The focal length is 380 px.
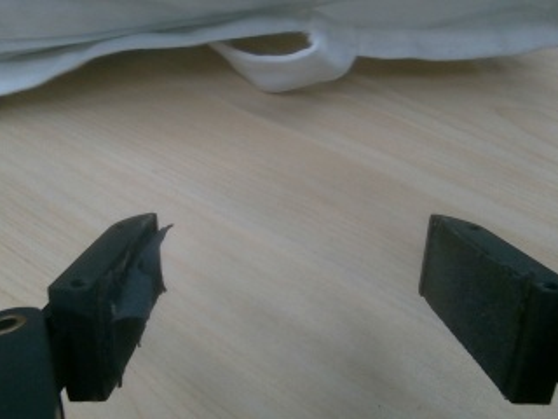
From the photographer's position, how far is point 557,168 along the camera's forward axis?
0.572 feet

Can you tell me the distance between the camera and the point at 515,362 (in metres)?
0.071

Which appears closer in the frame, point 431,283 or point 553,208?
point 431,283

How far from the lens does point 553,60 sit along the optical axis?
0.689 ft

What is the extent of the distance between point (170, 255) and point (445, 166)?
12.7 centimetres

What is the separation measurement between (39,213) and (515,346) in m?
0.174

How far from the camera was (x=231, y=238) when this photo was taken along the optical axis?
0.155m

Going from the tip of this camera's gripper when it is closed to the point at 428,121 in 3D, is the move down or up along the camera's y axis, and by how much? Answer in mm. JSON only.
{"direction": "up", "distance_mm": 51}

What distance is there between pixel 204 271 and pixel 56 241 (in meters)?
0.065

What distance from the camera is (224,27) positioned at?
18.1cm

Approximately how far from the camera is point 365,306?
0.142m

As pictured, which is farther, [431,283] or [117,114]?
[117,114]

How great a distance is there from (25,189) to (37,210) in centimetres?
1.4

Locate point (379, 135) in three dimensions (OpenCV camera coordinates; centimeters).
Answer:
(4.7, -3.5, 18.3)

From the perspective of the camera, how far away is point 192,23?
0.180 metres

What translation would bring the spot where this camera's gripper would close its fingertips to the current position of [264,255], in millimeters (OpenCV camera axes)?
(-8, 10, 39)

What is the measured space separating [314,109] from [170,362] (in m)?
0.133

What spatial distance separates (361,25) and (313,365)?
15.6cm

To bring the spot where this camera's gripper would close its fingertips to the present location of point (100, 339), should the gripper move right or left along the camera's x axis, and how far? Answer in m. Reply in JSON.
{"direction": "left", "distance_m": 0.032}

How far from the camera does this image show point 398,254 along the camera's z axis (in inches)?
6.03

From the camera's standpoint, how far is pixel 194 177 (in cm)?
17.0

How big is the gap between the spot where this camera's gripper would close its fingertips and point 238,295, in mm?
43

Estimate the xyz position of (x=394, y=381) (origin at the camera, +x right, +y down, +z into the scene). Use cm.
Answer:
(3.9, 5.8, 13.0)

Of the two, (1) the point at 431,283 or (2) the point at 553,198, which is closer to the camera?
(1) the point at 431,283

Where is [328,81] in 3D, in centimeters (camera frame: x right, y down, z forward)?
(2.6, -6.7, 20.1)
